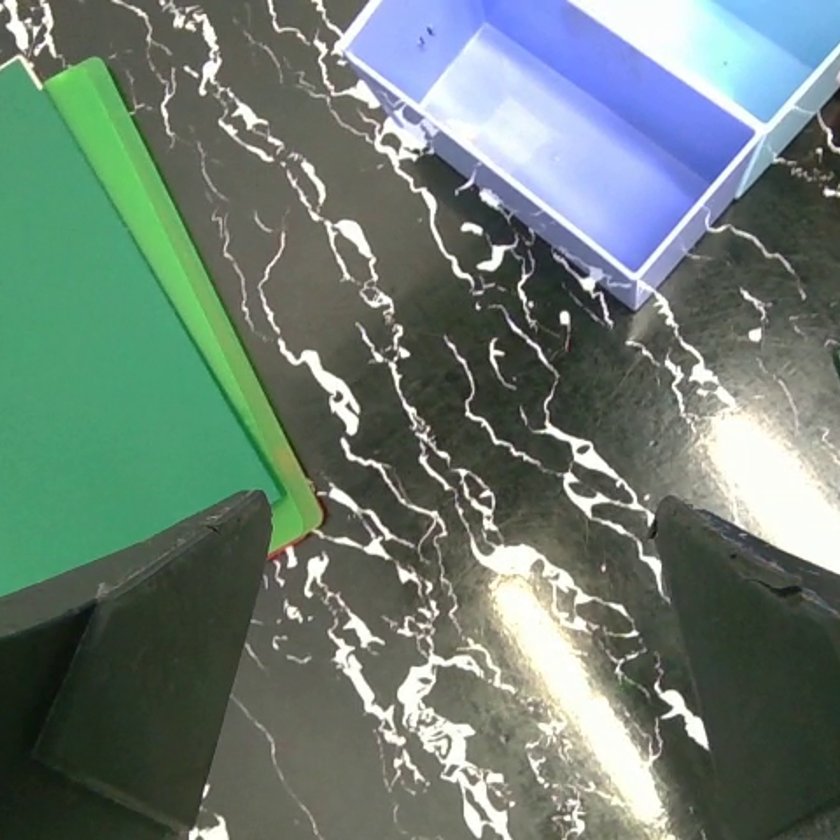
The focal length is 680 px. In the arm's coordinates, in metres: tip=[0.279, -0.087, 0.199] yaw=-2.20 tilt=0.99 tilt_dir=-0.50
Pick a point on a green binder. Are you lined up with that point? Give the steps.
Green binder: at (81, 91)
Spot straight below the gripper: (544, 510)
Offset right in the picture ≈ -0.272 m
Offset up in the picture ≈ 0.243 m
Picture right, in the arm's axes = (cos(yaw), sin(yaw)) = (cos(-2.20), sin(-2.20)) = (-0.589, -0.808)
Picture up, in the arm's axes = (-sin(yaw), cos(yaw)) = (0.808, -0.589)
Move = offset right · picture right + offset up · picture up = -0.272 · (-0.589, -0.808) + 0.243 · (0.808, -0.589) = (0.357, 0.077) m
Goal = tip + move = (0.279, -0.087) + (0.357, 0.077) = (0.636, -0.010) m
Distance to move = √(0.357² + 0.077²) = 0.365 m
Lined up (within 0.02 m)? 0.365 ≥ 0.02, so no
